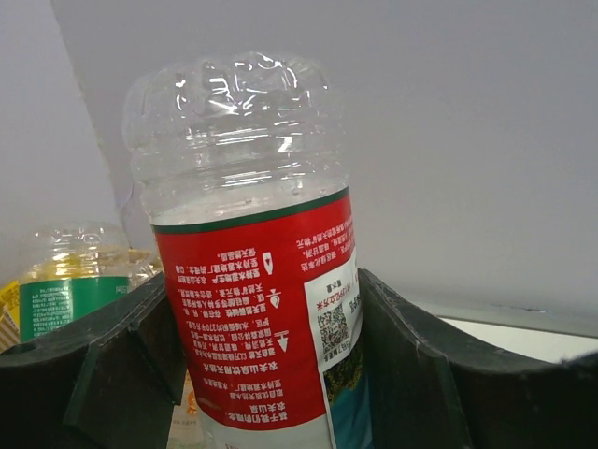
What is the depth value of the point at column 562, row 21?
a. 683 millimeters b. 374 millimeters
b
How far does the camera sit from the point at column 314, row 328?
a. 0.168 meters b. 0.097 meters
b
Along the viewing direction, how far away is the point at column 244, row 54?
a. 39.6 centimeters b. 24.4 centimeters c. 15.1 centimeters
a
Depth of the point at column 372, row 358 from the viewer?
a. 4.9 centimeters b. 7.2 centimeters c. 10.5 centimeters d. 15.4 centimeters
c
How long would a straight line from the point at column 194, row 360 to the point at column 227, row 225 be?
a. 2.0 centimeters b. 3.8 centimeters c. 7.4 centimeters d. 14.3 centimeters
b
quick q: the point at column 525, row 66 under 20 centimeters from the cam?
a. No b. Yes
a
